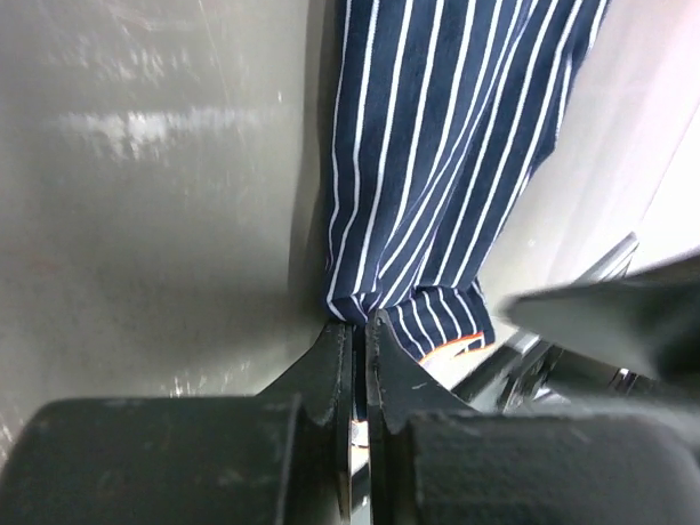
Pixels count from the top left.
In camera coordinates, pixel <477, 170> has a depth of 150mm.
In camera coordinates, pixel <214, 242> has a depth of 100mm.
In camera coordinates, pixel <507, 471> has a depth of 31mm.
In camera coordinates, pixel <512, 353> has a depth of 371mm.
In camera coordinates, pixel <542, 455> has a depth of 31mm.
